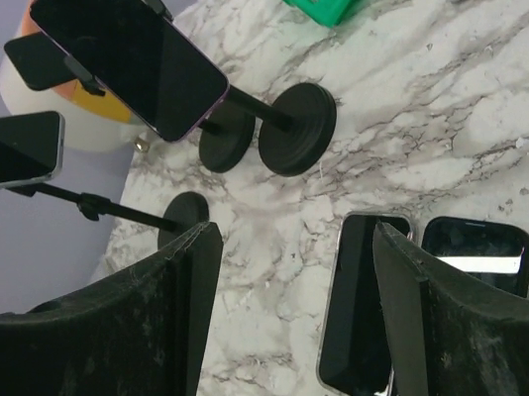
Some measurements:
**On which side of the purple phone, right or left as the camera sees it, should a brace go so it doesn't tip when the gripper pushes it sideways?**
left

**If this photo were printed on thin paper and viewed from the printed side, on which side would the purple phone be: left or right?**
left

